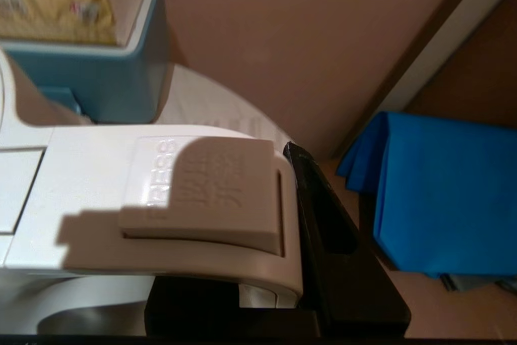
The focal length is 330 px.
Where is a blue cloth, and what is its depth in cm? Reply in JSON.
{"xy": [451, 194], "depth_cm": 49.6}
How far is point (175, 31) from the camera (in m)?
0.398
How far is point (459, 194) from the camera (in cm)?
49.8
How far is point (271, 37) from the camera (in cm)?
42.5
